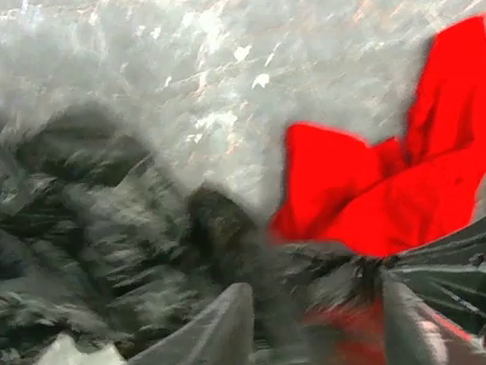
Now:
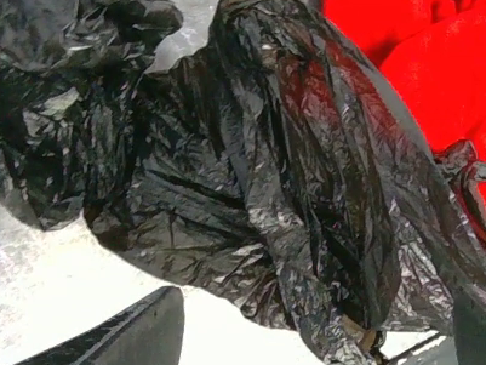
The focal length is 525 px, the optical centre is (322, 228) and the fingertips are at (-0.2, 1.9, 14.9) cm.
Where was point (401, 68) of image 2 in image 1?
[353, 218]
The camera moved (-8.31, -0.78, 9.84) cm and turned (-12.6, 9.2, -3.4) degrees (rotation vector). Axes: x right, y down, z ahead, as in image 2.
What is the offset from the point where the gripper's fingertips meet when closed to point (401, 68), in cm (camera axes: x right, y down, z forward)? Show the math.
In image 1: (353, 218)
Lens distortion: small
With the camera's turn undone = (353, 218) rotated by (12.6, -9.2, 3.4) degrees = (272, 99)
Shift in x = 272 − 401 = -129 px
Pixels from centre = 272 − 322 = -50 px
Depth = (focal length × move right − pixels from centre × move ahead) / shift = (525 × (-8.31) − (-50) × 9.84) / (-129) = (-4362.75 − (-492)) / (-129) = -3870.75 / (-129) = 30.0 cm
Right of the camera = (x − centre x) × depth / focal length = (401 − 322) × 30.0 / 525 = 4.5 cm
Down from the camera = (y − centre y) × depth / focal length = (68 − 228) × 30.0 / 525 = -9.1 cm
Offset = (right, down, depth) − fingertips = (4.5, -9.1, 30.0) − (-0.2, 1.9, 14.9) = (4.7, -11.0, 15.1) cm
Would the fingertips close on that exact spot? no
